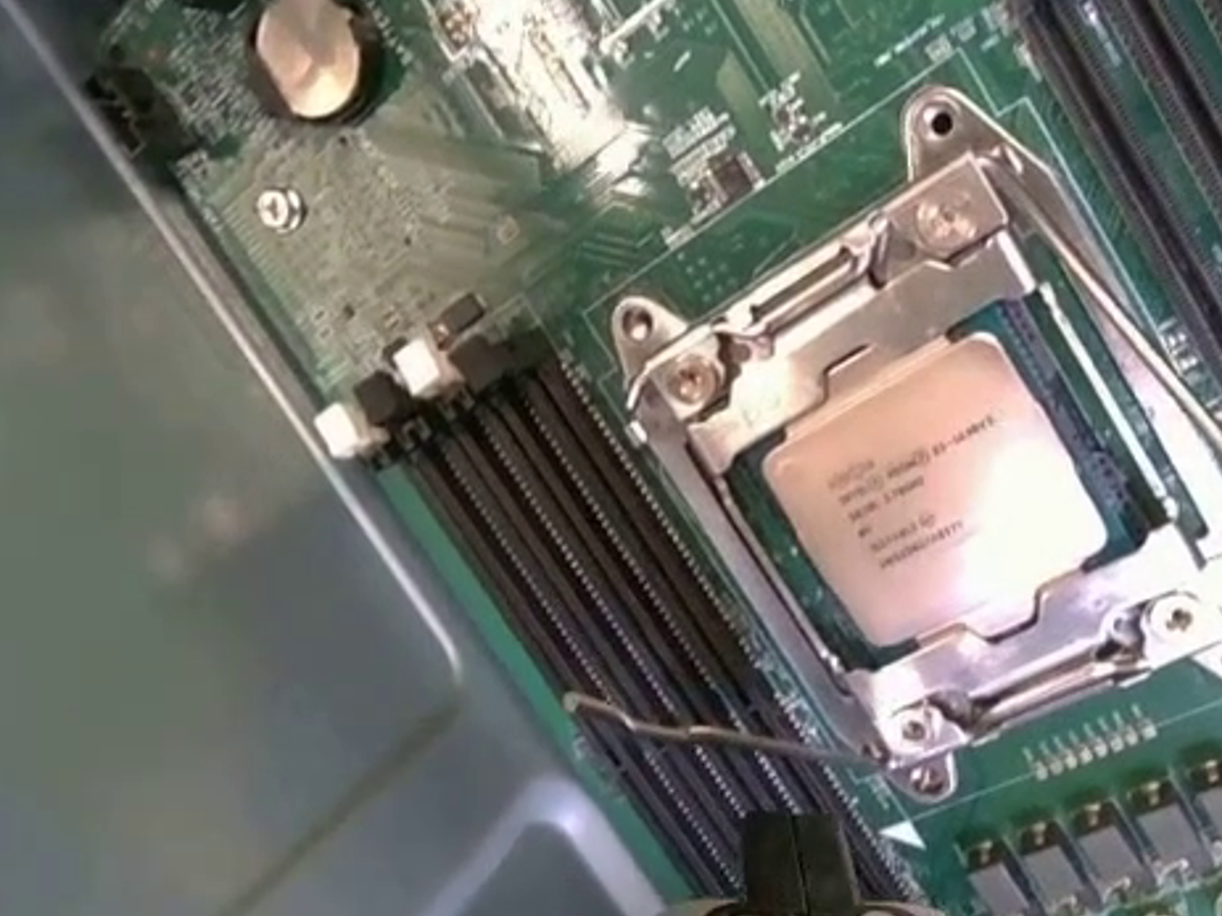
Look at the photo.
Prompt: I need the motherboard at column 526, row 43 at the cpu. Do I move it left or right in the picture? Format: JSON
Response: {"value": "right"}

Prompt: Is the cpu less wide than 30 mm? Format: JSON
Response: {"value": false}

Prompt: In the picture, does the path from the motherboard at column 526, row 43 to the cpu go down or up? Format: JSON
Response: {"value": "down"}

